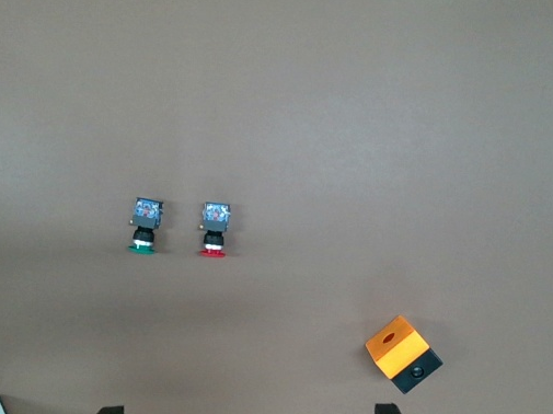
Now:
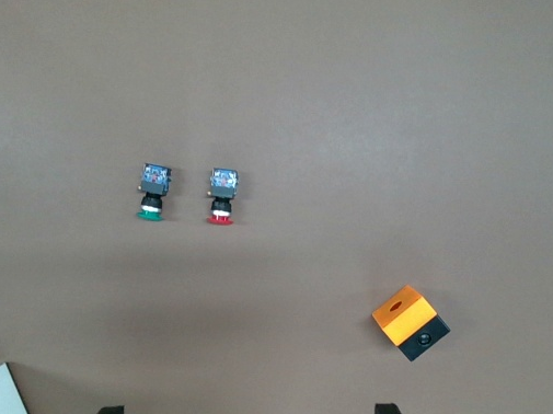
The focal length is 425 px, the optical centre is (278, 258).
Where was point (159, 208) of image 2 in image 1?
[151, 242]
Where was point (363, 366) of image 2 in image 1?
[356, 395]
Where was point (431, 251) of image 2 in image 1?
[424, 281]
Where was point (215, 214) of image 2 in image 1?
[207, 247]
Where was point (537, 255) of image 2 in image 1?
[529, 285]
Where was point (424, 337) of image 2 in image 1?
[417, 370]
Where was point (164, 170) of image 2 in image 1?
[156, 204]
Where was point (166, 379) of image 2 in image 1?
[160, 410]
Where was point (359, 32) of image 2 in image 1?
[351, 65]
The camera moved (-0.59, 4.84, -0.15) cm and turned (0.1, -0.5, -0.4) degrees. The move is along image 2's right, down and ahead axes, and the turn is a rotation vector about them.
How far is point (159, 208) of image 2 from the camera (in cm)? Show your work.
Same point in image 1: (151, 242)
Lens distortion: small
Without the rotation = (151, 242) rotated by (-0.1, 0.5, 0.4) degrees = (155, 242)
Disparity in y = 242 - 208 = 34 px
Pixels from centre = 242 - 258 = -16 px
Depth = (focal length * move down - pixels from centre * move ahead) / disparity = (425 * 4.84 - (-16) * (-0.15)) / 34 = (2057 - 2.4) / 34 = 2054.6 / 34 = 60.4 cm
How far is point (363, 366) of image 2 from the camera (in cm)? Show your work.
Same point in image 1: (356, 395)
Lens distortion: small
Without the rotation = (356, 395) rotated by (-0.1, 0.5, 0.4) degrees = (359, 397)
Disparity in y = 397 - 366 = 31 px
Pixels from centre = 397 - 258 = 139 px
Depth = (focal length * move down - pixels from centre * move ahead) / disparity = (425 * 4.84 - 139 * (-0.15)) / 31 = (2057 - (-20.85)) / 31 = 2077.85 / 31 = 67.0 cm
